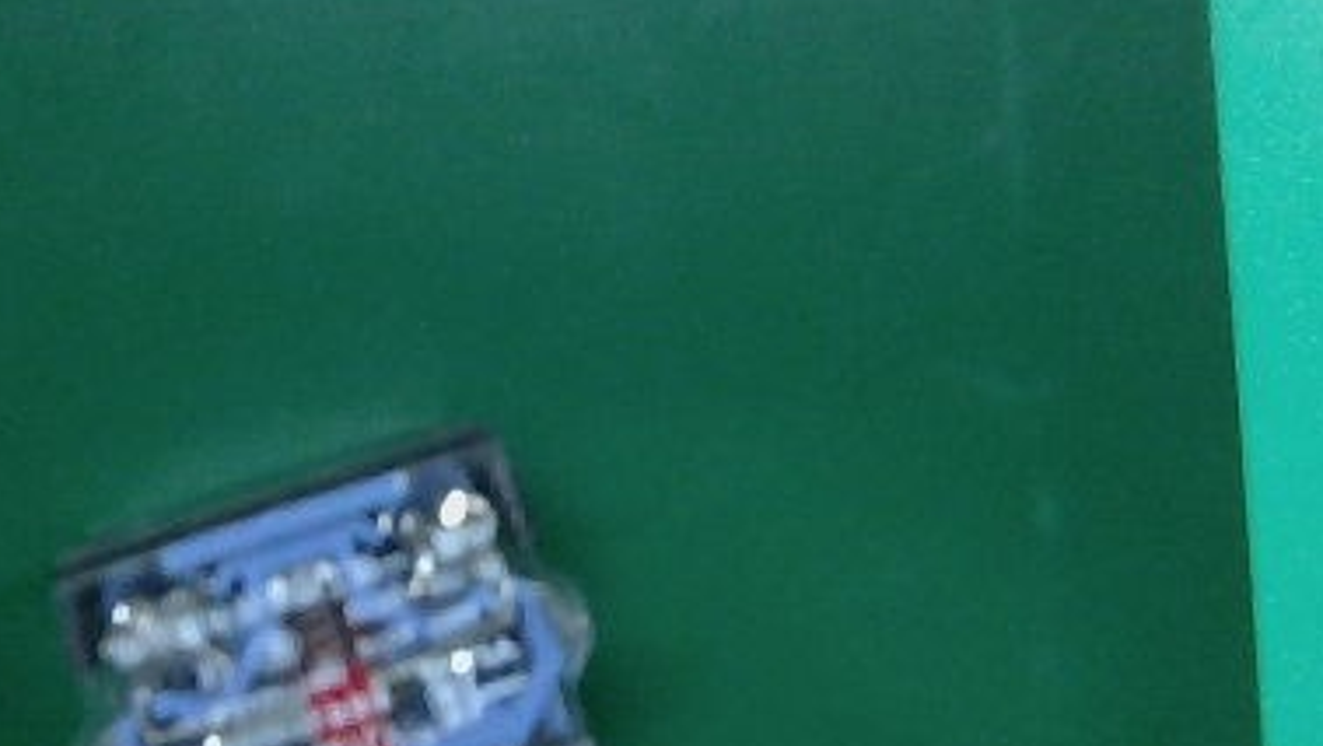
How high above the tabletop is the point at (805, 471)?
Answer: Approximately 0.0 cm
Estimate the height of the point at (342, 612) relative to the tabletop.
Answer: Approximately 1.7 cm
